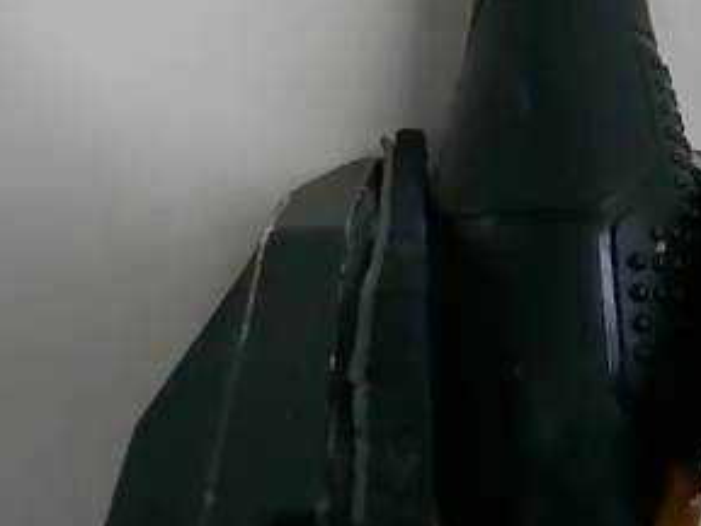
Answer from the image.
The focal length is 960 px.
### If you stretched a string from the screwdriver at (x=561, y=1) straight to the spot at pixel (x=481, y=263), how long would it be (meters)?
0.027 m

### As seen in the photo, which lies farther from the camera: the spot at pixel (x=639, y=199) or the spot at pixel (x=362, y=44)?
the spot at pixel (x=362, y=44)

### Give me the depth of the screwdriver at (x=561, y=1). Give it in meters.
0.085 m

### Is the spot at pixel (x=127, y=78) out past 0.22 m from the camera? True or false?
false

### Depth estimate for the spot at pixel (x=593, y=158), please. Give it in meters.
0.077 m

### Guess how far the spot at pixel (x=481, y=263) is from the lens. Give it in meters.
0.077 m

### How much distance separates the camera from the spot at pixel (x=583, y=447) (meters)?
0.075 m

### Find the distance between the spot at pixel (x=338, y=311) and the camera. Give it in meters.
0.067 m

